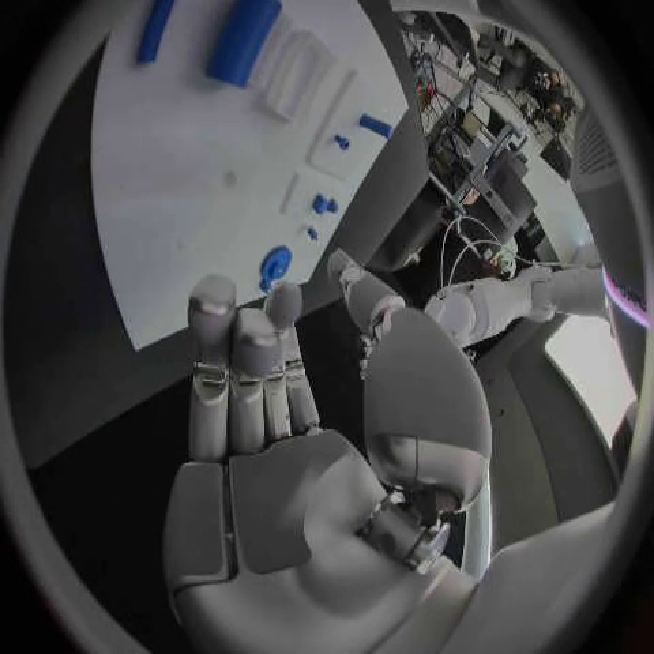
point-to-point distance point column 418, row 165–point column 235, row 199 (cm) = 52
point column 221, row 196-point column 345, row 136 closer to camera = point column 221, row 196
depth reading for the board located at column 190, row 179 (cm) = 12
